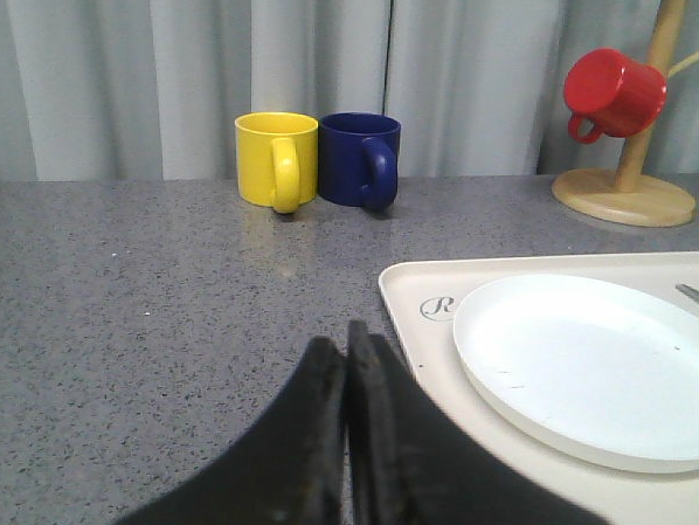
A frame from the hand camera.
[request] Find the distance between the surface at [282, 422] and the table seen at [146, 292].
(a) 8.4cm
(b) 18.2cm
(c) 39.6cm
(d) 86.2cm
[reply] (c) 39.6cm
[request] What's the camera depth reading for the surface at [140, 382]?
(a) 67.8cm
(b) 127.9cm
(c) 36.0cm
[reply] (c) 36.0cm
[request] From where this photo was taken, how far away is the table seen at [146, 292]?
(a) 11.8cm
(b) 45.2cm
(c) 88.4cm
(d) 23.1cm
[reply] (b) 45.2cm
